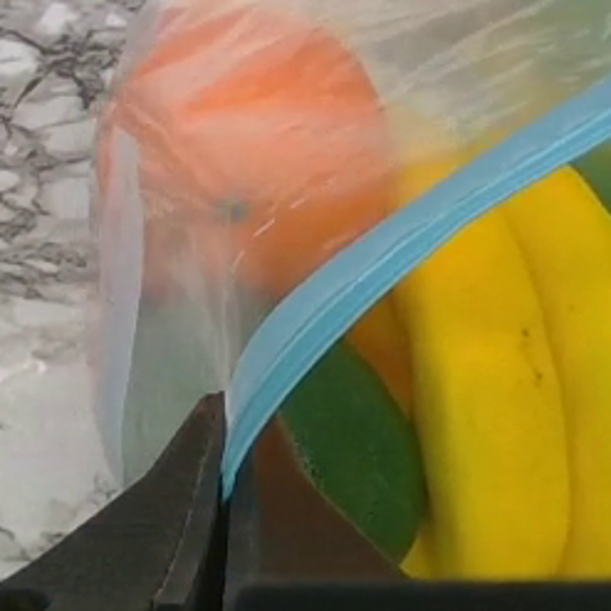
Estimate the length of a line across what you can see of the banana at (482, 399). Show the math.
Real span ~ 3.6 cm
Edges: (413, 409), (560, 388)
Span in the image = sqrt((560 - 413)**2 + (409 - 388)**2) = 148 px
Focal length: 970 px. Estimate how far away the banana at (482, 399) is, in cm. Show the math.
Depth = focal length * real span / span in the image = 970 * 3.6 / 148 = 23.6 cm
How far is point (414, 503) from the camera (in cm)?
23.9
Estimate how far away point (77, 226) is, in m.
0.379
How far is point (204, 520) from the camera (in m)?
0.095
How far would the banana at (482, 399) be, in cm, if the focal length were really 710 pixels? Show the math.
Depth = focal length * real span / span in the image = 710 * 3.6 / 148 = 17.3 cm
